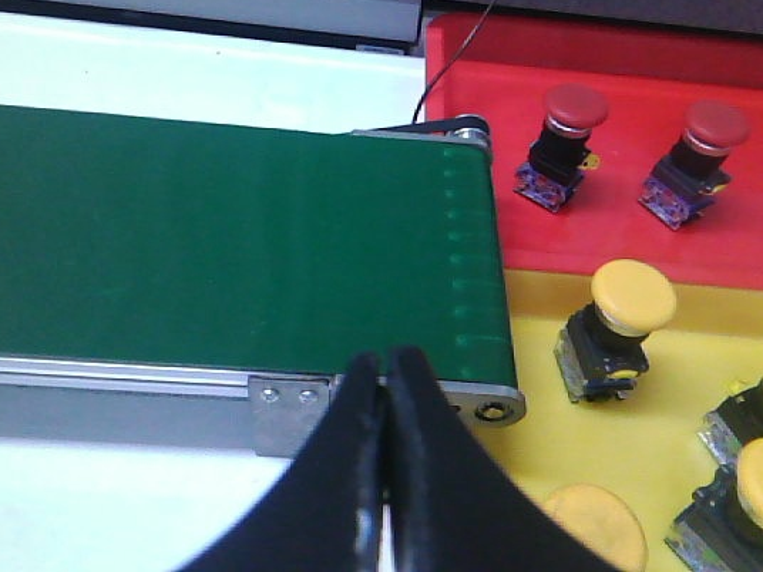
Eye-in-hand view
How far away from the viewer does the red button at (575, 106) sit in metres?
0.405 m.
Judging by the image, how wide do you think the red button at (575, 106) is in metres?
0.035 m.
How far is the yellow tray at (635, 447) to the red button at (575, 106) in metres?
0.186 m.
